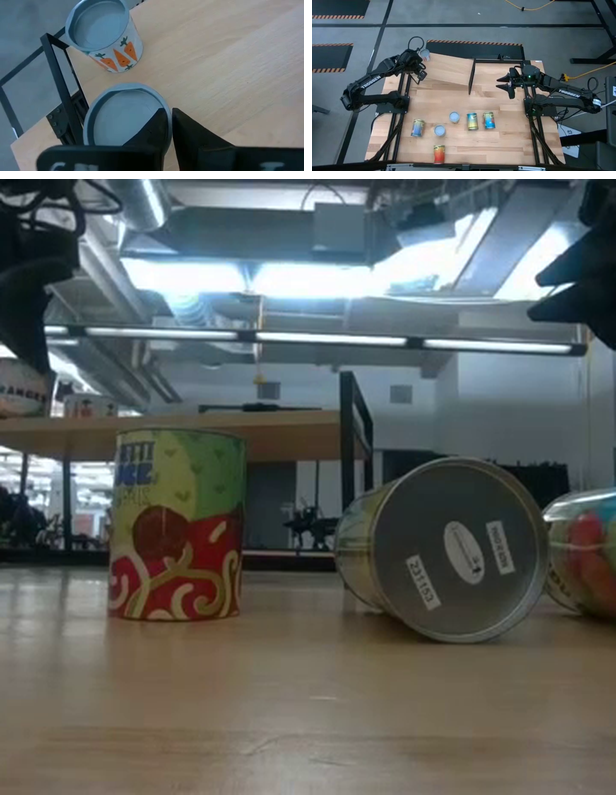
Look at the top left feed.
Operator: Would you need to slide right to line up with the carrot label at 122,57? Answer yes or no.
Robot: No
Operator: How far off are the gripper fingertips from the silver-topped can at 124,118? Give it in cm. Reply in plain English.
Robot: Distance from the claw tips to the silver-topped can at 124,118 is estimated at 3.4 cm.
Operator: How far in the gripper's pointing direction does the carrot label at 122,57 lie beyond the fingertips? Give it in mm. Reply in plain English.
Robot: Measured along the approach axis, the fingertips are short of the carrot label at 122,57 by 66 mm.
